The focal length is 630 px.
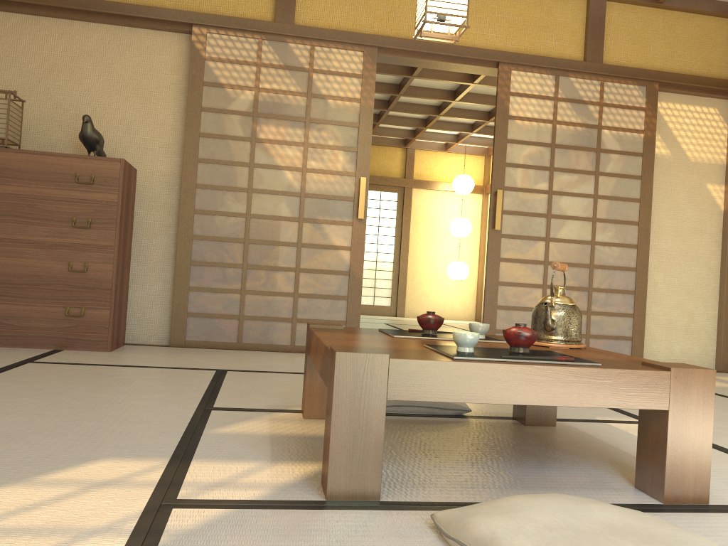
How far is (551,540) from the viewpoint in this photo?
1.12 metres

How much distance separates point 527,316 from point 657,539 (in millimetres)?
3701

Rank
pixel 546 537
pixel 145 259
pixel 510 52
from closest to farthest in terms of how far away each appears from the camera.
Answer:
1. pixel 546 537
2. pixel 145 259
3. pixel 510 52

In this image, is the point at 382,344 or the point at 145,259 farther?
the point at 145,259

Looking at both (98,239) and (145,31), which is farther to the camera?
(145,31)

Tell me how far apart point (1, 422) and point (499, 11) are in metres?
4.40

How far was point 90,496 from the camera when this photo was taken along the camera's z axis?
141 centimetres

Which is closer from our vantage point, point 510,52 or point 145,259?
point 145,259

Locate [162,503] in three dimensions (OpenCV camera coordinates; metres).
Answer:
(-0.45, 0.51, 1.40)

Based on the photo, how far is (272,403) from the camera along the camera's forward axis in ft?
8.51

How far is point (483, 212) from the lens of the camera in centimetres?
1094

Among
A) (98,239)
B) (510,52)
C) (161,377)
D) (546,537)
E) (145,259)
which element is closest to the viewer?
(546,537)

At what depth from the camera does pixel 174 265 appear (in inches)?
177

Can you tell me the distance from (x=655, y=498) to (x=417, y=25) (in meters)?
2.50

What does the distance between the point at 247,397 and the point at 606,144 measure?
3598 millimetres

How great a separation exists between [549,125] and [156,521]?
4313 millimetres

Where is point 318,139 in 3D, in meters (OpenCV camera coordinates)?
(-0.33, -0.96, 4.56)

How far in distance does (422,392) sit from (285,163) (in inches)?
128

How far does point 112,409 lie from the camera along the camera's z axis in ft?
7.50

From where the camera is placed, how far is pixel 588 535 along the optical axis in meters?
1.15

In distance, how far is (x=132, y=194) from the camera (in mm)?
4181

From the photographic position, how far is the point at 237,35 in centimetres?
446

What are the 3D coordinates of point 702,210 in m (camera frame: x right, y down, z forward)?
(2.76, -0.51, 5.14)
